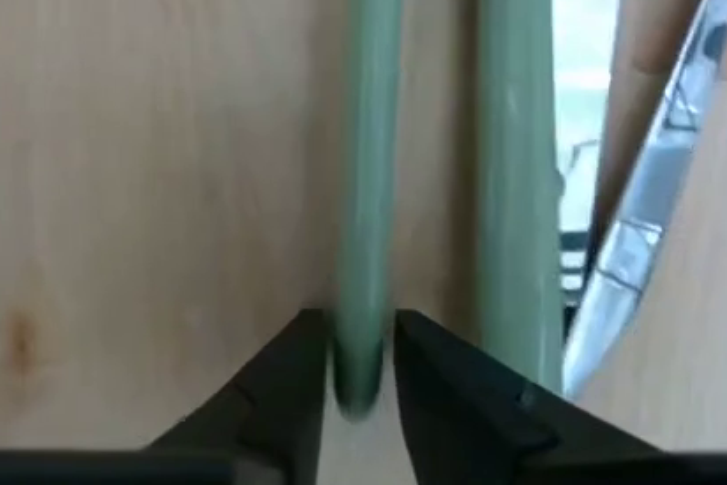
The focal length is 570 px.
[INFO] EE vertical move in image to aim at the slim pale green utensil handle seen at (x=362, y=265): Up.
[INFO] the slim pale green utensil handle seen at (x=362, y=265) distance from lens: 0.097 metres.
